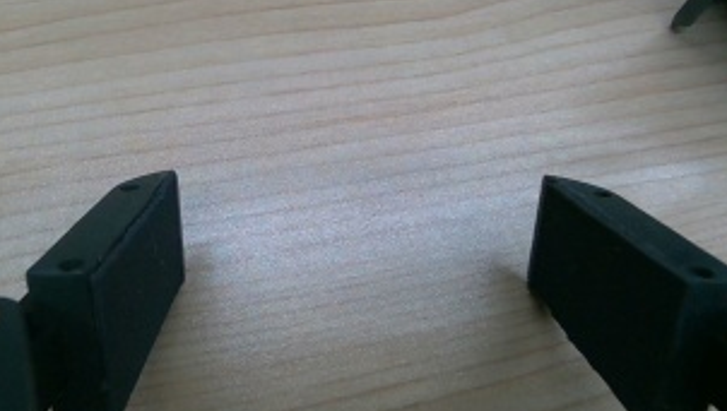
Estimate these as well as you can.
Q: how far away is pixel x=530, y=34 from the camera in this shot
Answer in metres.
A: Along the camera's viewing axis, pixel x=530, y=34 is 0.15 m out.
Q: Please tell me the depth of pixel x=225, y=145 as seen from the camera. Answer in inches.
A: The camera sees pixel x=225, y=145 at a depth of 5 in.
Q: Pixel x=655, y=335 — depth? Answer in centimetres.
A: In this image, the depth of pixel x=655, y=335 is roughly 7 cm.
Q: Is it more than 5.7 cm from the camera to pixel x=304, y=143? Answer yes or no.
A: Yes
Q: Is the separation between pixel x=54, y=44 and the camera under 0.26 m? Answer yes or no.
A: Yes
